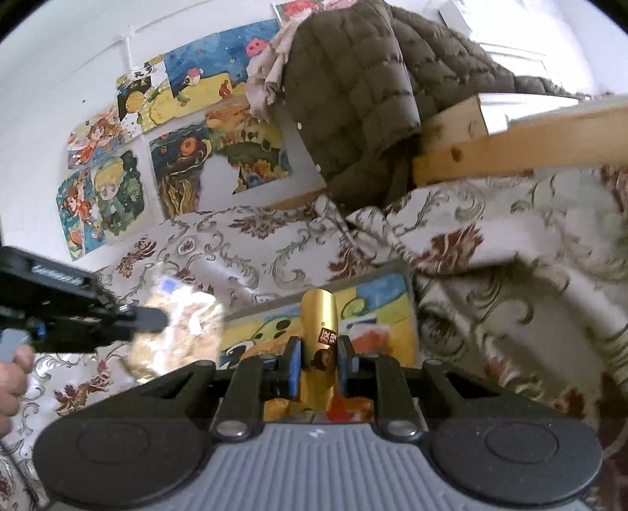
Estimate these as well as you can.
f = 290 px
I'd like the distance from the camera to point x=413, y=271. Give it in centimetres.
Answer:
Approx. 33.2 centimetres
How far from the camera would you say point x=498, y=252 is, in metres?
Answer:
Approx. 0.173 metres
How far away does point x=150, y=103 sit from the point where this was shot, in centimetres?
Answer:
Approx. 91.2 centimetres
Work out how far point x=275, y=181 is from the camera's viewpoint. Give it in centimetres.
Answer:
Approx. 106.1 centimetres
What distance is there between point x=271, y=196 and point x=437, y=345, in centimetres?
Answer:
Approx. 94.5 centimetres
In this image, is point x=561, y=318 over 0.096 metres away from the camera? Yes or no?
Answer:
Yes
